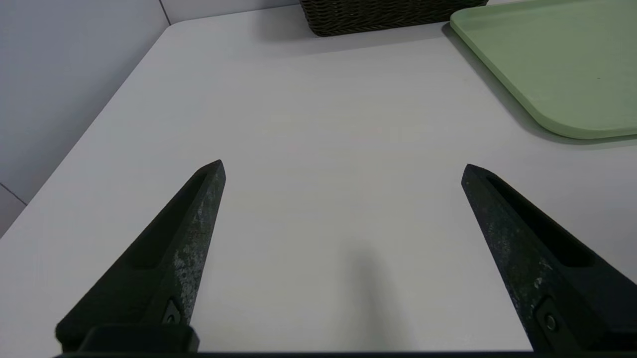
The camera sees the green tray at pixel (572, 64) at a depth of 30.9 centimetres.
